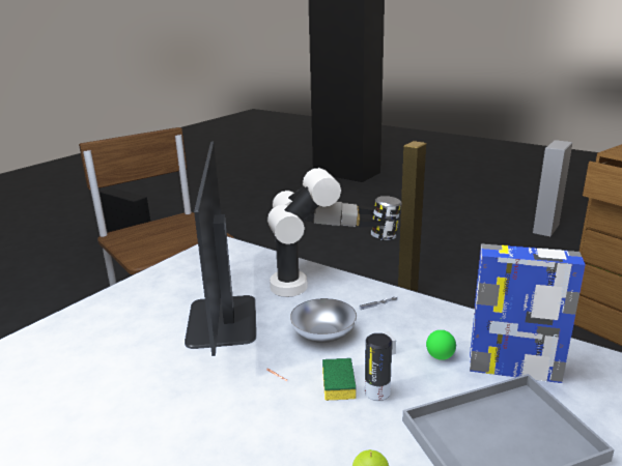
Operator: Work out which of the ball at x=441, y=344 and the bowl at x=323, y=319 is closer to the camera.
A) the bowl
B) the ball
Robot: B)
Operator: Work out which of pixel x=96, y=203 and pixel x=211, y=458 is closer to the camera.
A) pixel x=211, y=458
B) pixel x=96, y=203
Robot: A)
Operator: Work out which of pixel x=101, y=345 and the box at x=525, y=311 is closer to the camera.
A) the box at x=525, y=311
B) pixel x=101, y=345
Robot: A)
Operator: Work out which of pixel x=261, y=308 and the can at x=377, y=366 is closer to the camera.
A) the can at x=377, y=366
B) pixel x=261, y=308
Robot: A)
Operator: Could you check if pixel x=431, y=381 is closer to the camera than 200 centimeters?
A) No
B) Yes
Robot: B)
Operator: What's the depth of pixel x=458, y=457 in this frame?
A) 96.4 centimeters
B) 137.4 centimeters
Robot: A)
